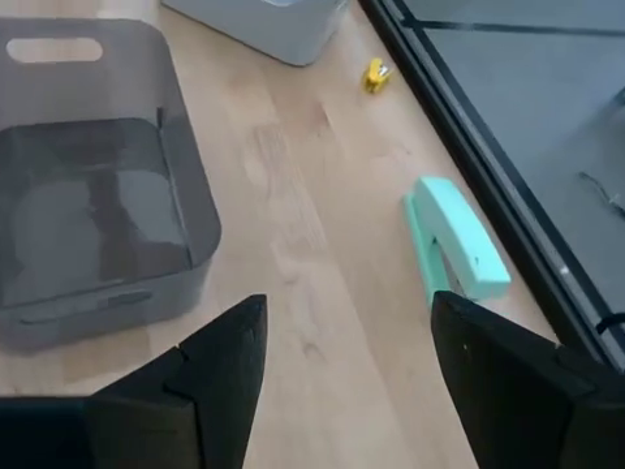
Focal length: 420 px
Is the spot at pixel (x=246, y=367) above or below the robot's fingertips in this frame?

below

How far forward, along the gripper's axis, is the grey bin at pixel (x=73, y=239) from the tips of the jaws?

16.7 cm

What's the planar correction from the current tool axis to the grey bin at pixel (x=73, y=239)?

left by 16.9 cm; down by 4.4 cm

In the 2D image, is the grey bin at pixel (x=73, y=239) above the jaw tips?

yes

